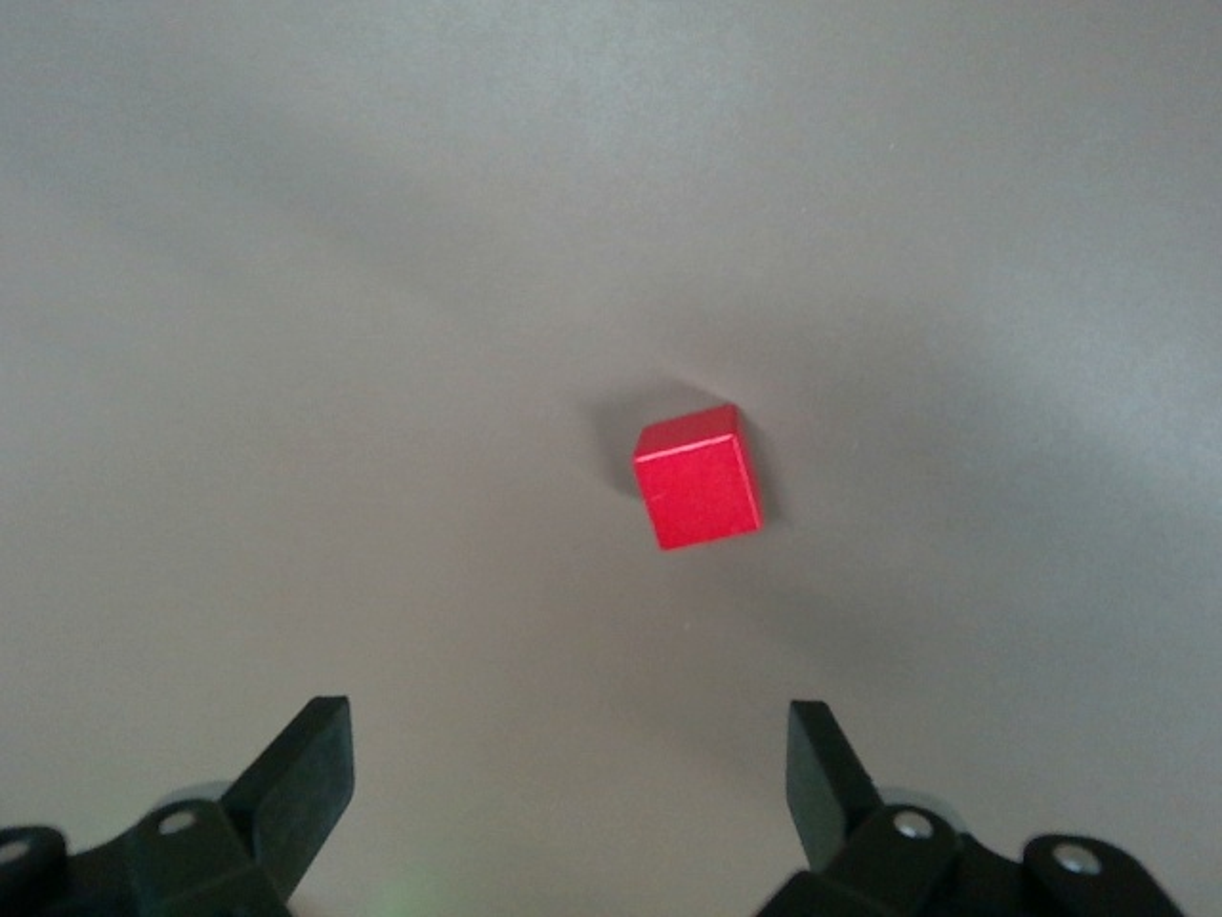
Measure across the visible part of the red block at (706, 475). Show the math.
Actual size ≈ 4.9 cm
Edges: (642, 492), (750, 465)
Size in the image = sqrt((750 - 642)^2 + (492 - 465)^2) = 111 px
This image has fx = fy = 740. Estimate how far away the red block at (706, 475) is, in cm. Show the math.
Depth = focal length * actual size / size in the image = 740 * 4.9 / 111 = 32.7 cm
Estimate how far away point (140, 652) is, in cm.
48.2
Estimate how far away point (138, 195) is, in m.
0.375
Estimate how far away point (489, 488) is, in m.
0.402
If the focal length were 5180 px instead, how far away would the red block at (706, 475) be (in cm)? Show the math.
Depth = focal length * actual size / size in the image = 5180 * 4.9 / 111 = 228.7 cm
